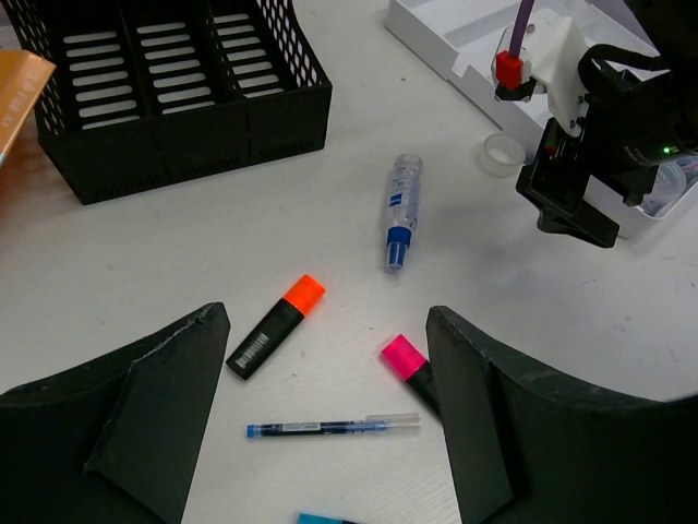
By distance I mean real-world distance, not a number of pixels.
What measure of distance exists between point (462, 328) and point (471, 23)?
0.588m

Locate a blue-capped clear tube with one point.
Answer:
[400,210]

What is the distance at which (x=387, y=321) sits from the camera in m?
0.396

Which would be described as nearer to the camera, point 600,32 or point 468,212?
point 468,212

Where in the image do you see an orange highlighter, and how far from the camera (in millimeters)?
(276, 324), 366 millimeters

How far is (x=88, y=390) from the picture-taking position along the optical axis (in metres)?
0.074

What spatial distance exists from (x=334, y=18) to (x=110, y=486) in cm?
63.1

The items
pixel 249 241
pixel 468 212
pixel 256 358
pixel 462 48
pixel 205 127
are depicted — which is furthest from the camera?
pixel 462 48

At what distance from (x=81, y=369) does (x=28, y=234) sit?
38.2 cm

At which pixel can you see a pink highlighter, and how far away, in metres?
(404, 358), 0.365 metres

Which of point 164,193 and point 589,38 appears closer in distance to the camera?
point 164,193

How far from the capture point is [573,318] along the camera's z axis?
0.422 meters

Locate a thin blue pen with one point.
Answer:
(332, 426)

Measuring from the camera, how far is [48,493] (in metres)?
0.065

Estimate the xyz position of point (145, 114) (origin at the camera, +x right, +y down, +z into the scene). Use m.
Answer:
(-0.200, -0.156, 0.436)

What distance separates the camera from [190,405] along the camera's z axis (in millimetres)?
116

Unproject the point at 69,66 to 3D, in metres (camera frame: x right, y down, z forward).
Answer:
(-0.306, -0.226, 0.477)

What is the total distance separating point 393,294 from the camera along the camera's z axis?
409 millimetres

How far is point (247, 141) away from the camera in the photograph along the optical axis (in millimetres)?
419

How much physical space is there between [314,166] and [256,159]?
62mm

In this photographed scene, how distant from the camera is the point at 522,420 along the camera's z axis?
70mm
